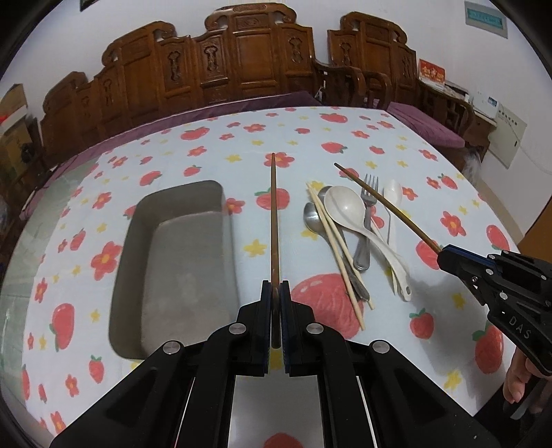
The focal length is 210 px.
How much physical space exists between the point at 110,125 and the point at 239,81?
88.6 centimetres

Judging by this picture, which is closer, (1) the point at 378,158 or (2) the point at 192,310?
(2) the point at 192,310

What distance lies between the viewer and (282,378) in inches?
6.35

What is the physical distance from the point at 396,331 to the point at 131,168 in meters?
0.59

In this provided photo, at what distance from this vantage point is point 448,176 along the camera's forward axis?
352 millimetres

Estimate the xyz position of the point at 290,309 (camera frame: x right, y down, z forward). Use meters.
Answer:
(0.007, 0.036, 0.098)

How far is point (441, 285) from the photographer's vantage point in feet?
0.67

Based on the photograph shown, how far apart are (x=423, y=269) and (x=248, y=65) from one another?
1270 mm

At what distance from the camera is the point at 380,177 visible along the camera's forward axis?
1.108 feet

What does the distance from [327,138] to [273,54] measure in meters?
0.95

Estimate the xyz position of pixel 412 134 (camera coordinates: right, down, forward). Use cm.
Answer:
(40.3, -29.2, 47.7)

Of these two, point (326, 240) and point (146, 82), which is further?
point (146, 82)

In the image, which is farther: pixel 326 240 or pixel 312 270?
pixel 326 240

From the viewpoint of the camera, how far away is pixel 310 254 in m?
0.24

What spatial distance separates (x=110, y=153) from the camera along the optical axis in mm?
509

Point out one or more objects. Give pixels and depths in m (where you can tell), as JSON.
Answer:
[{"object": "brown chopstick", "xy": [273, 221]}, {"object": "grey tray", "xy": [138, 241], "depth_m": 0.228}, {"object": "fork", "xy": [368, 196]}, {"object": "metal spoon", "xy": [312, 217], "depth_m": 0.265}, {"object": "white ladle spoon", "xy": [345, 205], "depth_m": 0.267}]

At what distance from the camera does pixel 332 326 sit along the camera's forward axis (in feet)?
0.63

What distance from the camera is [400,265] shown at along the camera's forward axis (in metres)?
0.21
